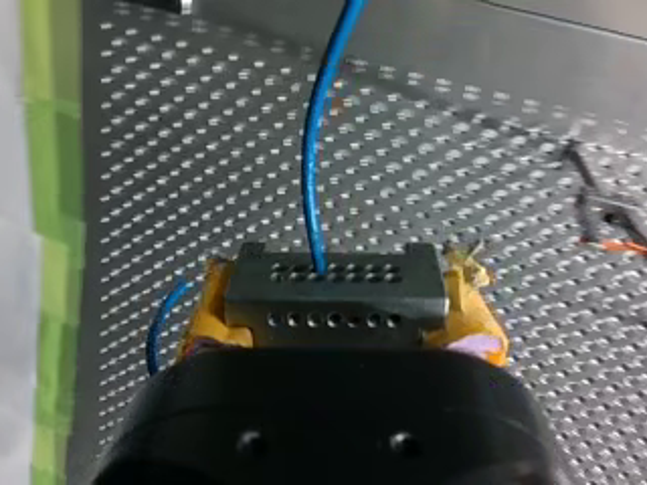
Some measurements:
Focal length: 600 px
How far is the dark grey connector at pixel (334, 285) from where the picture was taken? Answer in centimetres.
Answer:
I'd estimate 12.2cm.
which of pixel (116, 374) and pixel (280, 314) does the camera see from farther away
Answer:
The farther one is pixel (116, 374).
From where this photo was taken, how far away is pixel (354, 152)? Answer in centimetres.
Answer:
Depth: 45.4cm.
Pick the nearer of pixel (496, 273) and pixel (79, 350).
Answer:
Closer: pixel (496, 273)
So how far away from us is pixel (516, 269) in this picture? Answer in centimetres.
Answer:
Somewhere near 46.2cm.
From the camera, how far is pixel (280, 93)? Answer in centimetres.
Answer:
Approximately 44.9cm.
